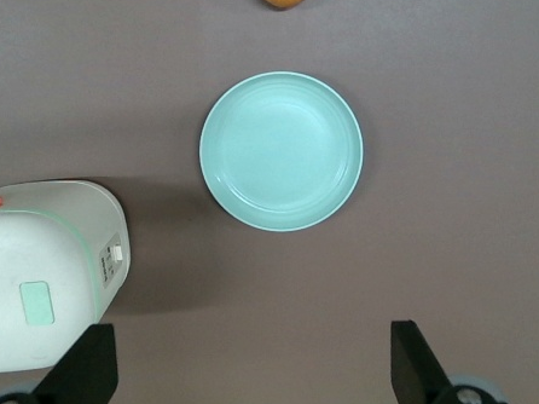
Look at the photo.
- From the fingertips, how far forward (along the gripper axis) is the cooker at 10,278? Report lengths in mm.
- 263 mm
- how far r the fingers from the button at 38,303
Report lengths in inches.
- 14.5 in
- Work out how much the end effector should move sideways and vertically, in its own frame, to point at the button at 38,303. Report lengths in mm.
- left by 226 mm and down by 119 mm
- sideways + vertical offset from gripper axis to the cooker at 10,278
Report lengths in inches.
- left by 9.8 in and down by 3.7 in
